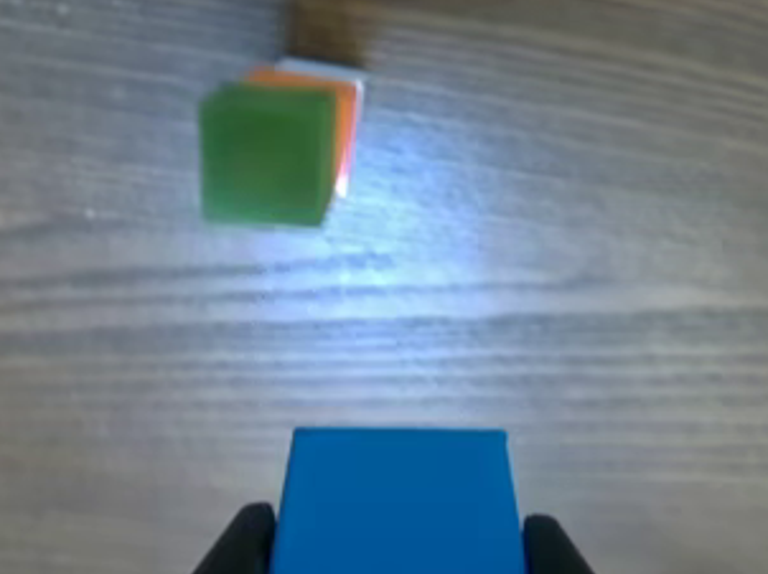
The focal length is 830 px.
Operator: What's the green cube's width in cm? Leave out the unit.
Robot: 2.7
